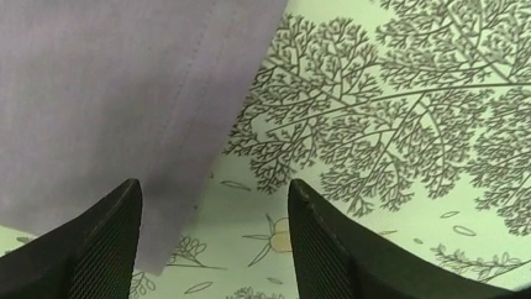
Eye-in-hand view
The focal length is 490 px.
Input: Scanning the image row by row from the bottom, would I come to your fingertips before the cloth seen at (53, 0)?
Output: Yes.
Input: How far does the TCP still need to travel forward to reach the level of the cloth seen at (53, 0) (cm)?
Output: 3.3 cm.
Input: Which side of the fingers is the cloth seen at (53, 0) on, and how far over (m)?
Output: About 0.045 m left.
